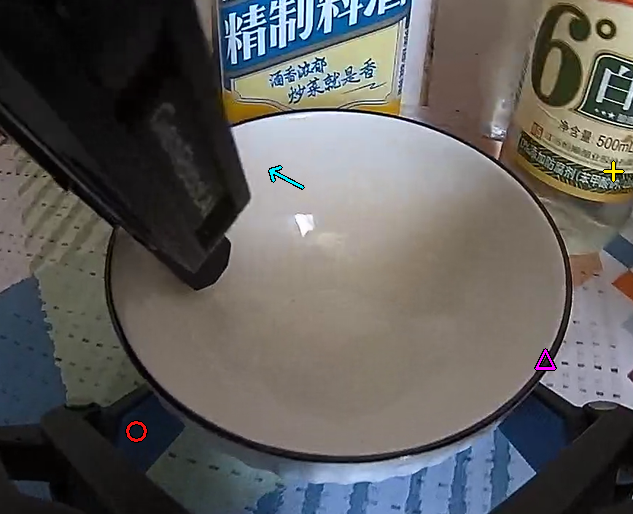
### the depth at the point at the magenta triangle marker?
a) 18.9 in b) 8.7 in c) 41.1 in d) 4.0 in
d) 4.0 in

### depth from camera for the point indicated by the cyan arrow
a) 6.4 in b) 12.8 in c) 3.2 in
a) 6.4 in

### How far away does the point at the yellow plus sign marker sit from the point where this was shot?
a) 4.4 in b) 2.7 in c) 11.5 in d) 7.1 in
d) 7.1 in

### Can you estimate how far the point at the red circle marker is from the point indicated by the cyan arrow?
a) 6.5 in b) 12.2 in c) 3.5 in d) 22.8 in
c) 3.5 in

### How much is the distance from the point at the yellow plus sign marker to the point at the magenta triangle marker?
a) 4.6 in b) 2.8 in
a) 4.6 in

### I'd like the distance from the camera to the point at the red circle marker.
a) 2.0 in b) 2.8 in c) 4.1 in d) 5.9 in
c) 4.1 in

